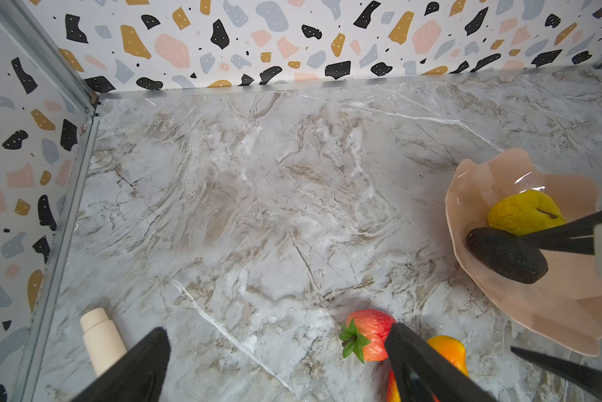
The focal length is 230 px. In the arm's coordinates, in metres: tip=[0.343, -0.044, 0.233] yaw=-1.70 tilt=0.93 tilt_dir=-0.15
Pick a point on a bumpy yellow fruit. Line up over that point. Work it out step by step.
Bumpy yellow fruit: pixel (523, 212)
Going straight down, the gripper lands at: (271, 330)
Gap right in the picture ~ 0.333 m
Gap up in the picture ~ 0.128 m
Picture right, in the arm's axes = (cos(yaw), sin(yaw)) = (cos(-1.70), sin(-1.70)) = (-0.129, -0.992)
Picture up, in the arm's axes = (-sin(yaw), cos(yaw)) = (0.992, -0.129)
Move = gap right * picture right + gap up * picture up = 0.333 * (-0.129, -0.992) + 0.128 * (0.992, -0.129) = (0.084, -0.347) m
Target = tip + move = (0.343, -0.044) + (0.084, -0.347) = (0.427, -0.391) m
Length of the move = sqrt(0.084**2 + (-0.347)**2) = 0.357 m
Lined up before moving (within 0.02 m)? 0.357 >= 0.02, so no
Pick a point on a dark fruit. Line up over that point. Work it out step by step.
Dark fruit: pixel (506, 257)
Going straight down, the gripper lands at: (271, 330)
Gap right in the picture ~ 0.310 m
Gap up in the picture ~ 0.079 m
Picture right, in the arm's axes = (cos(yaw), sin(yaw)) = (cos(-1.70), sin(-1.70)) = (-0.129, -0.992)
Picture up, in the arm's axes = (-sin(yaw), cos(yaw)) = (0.992, -0.129)
Move = gap right * picture right + gap up * picture up = 0.310 * (-0.129, -0.992) + 0.079 * (0.992, -0.129) = (0.038, -0.318) m
Target = tip + move = (0.343, -0.044) + (0.038, -0.318) = (0.381, -0.362) m
Length of the move = sqrt(0.038**2 + (-0.318)**2) = 0.320 m
Lined up before moving (within 0.02 m)? 0.320 >= 0.02, so no
